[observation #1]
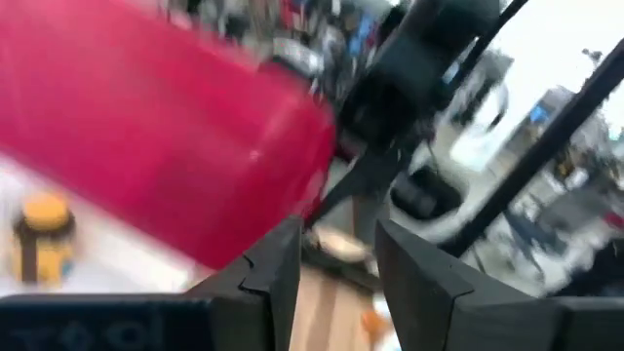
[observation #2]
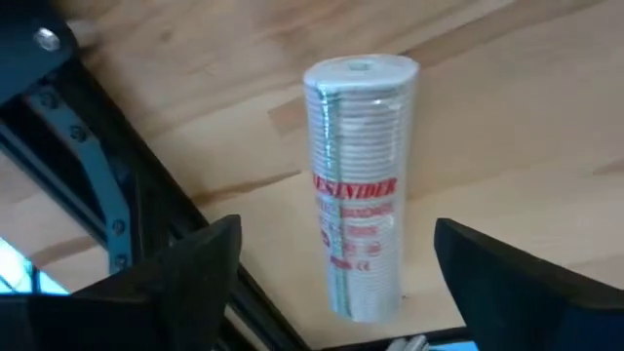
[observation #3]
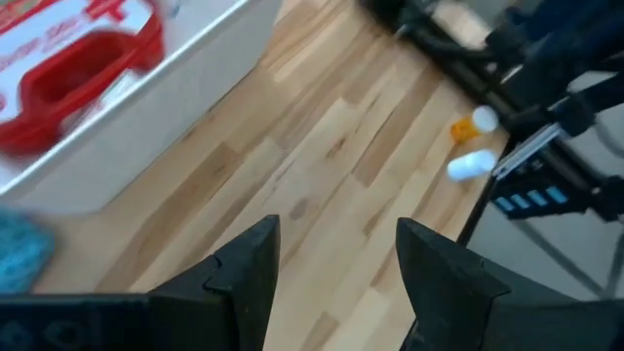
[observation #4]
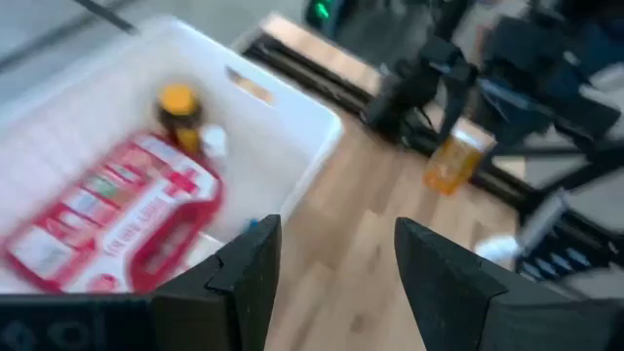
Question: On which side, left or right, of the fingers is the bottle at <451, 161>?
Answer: Hmm, right.

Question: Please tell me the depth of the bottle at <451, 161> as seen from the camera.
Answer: It's 34.0cm away.

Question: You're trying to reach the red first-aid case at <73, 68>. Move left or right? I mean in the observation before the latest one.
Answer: From what I can see, left.

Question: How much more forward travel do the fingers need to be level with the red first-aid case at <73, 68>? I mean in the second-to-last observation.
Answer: Roughly 28.7cm ahead of the tips.

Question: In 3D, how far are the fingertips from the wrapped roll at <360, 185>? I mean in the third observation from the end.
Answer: 3.8cm from the fingertips.

